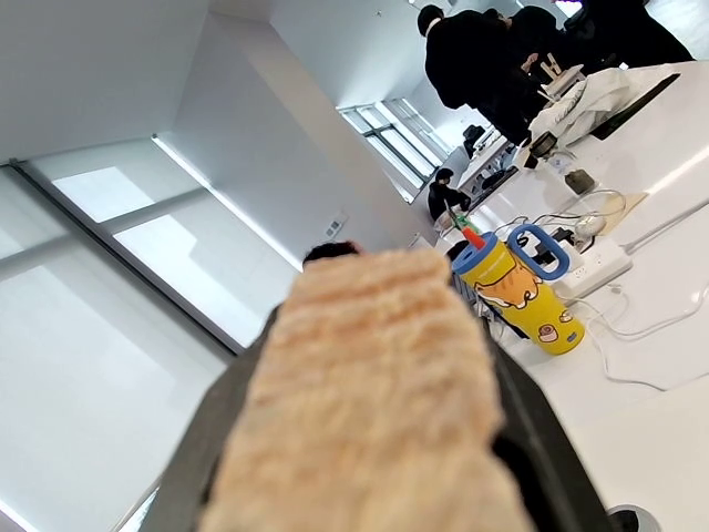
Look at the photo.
Between the point at (x=584, y=361) and the point at (x=582, y=305), the lens is nearest to the point at (x=584, y=361).
In camera coordinates, the point at (x=550, y=242) has a depth of 0.493 m.
The depth of the point at (x=660, y=385) is 0.356 m.
The depth of the point at (x=619, y=469) is 0.329 m.
Of the point at (x=592, y=415) and the point at (x=301, y=447), the one with the larger depth is the point at (x=592, y=415).
As the crow flies, the point at (x=301, y=447) to the point at (x=592, y=415) is 0.467 m.
